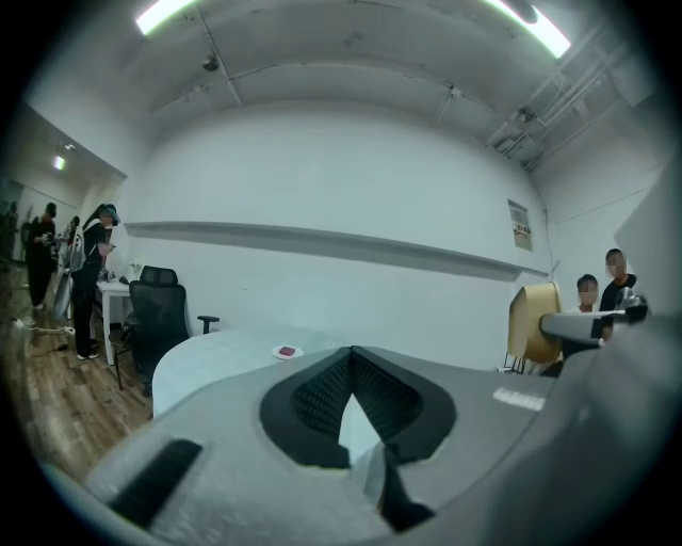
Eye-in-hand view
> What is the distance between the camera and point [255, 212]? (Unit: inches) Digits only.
44.5
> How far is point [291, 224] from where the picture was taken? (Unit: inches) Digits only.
44.8
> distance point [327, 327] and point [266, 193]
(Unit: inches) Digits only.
46.7
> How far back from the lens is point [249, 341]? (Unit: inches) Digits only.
30.5
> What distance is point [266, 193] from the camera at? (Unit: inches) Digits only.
45.2
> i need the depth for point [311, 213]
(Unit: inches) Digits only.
45.3
